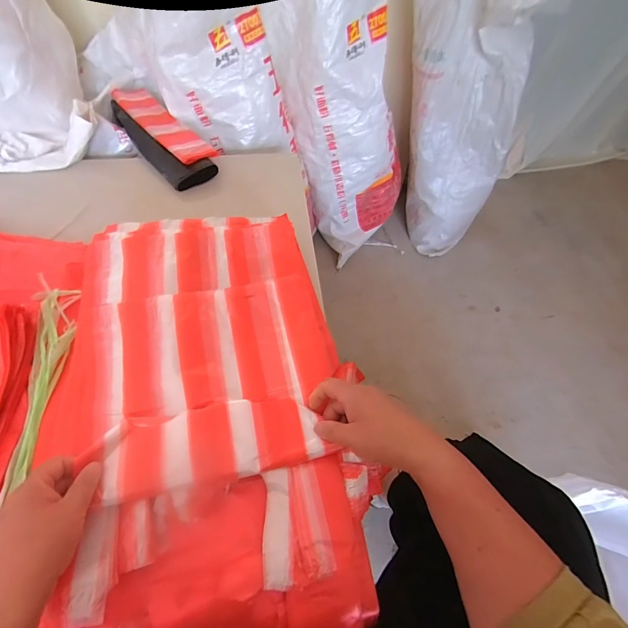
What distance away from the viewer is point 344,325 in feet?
3.542

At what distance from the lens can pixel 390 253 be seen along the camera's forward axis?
45.63 inches

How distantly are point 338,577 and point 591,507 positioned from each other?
0.462m

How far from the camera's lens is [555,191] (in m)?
1.180

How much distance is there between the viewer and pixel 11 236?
54.3 centimetres

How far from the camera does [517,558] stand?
11.62 inches

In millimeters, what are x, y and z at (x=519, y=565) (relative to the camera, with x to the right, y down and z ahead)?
(166, 206, 293)

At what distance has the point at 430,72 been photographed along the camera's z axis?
2.685 ft

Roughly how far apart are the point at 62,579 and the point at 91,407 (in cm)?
16.8

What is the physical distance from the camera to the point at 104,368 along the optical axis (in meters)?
0.410

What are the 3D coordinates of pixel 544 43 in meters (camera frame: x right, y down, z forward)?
(0.693, -0.822, 1.116)

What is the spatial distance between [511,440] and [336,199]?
0.783 meters

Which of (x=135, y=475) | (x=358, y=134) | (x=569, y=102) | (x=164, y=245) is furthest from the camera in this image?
(x=569, y=102)

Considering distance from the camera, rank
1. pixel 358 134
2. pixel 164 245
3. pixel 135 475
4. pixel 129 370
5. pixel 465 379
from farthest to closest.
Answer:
pixel 465 379 → pixel 358 134 → pixel 164 245 → pixel 129 370 → pixel 135 475

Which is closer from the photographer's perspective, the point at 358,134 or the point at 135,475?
the point at 135,475

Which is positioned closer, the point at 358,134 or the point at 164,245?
the point at 164,245

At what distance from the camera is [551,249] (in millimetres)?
1167

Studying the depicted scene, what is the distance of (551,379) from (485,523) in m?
0.905

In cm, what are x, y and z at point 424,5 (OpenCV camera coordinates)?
(22.8, -65.3, 75.6)

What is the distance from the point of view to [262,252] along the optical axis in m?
0.507

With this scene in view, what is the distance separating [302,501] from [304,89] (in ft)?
2.738

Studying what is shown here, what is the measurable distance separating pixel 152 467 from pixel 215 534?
0.334 ft

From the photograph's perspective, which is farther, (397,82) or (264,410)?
(397,82)
